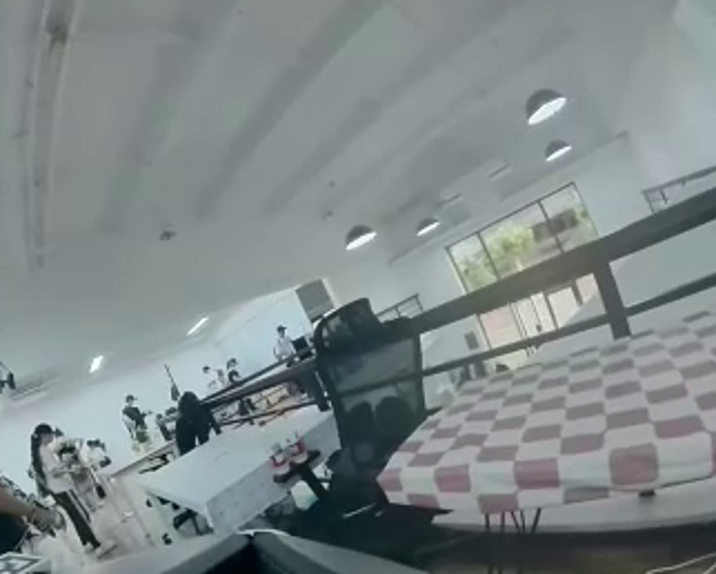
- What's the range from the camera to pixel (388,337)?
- Approximately 5 feet.
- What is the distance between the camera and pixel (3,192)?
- Approximately 7 feet.
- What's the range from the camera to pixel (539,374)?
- Approximately 4 feet.
